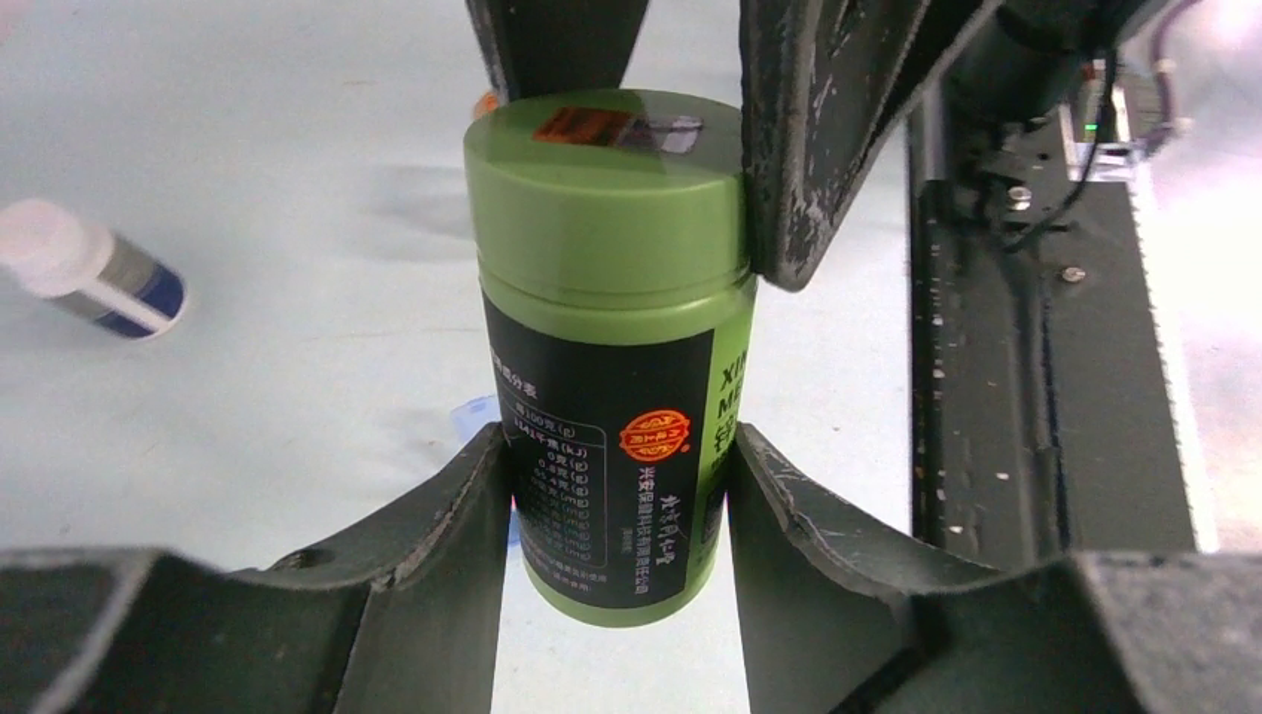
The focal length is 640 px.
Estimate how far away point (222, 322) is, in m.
0.396
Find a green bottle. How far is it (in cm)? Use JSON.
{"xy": [619, 283], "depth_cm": 9.2}
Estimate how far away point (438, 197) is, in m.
0.422
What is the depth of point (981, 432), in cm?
33.7
